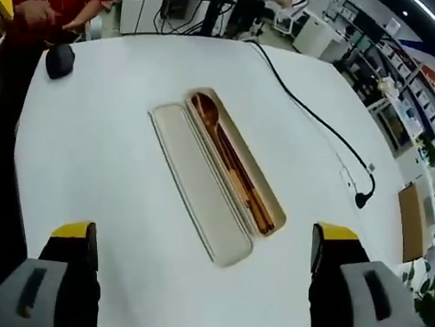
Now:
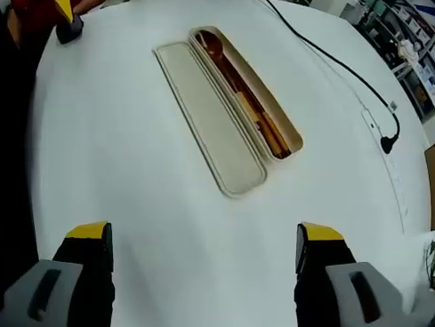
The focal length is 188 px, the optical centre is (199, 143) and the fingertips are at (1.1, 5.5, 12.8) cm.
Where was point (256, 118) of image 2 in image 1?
[246, 197]
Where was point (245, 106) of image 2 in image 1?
[237, 185]
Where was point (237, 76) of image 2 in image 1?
[231, 150]
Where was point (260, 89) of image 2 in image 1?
[251, 166]
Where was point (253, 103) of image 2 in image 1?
[244, 181]
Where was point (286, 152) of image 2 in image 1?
[271, 227]
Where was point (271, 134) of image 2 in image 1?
[258, 210]
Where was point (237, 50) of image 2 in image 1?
[232, 121]
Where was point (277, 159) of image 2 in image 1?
[263, 235]
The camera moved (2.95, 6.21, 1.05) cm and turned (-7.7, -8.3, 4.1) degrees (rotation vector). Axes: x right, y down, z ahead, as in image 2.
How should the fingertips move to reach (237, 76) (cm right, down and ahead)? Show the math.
In image 1: (231, 150)
Lens distortion: too large to triangulate
Depth by eye: about 24.1 cm
Right of the camera: about 5.2 cm
Down from the camera: about -9.1 cm
Offset = (right, down, depth) - fingertips = (5.2, -9.1, 24.1) - (1.1, 5.5, 12.8) = (4.1, -14.6, 11.3) cm
Is that point where the fingertips would close? no
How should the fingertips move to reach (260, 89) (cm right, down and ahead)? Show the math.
In image 1: (251, 166)
Lens distortion: too large to triangulate
Depth by eye: about 23.0 cm
Right of the camera: about 7.9 cm
Down from the camera: about -7.0 cm
Offset = (right, down, depth) - fingertips = (7.9, -7.0, 23.0) - (1.1, 5.5, 12.8) = (6.8, -12.5, 10.2) cm
Is that point where the fingertips would close? no
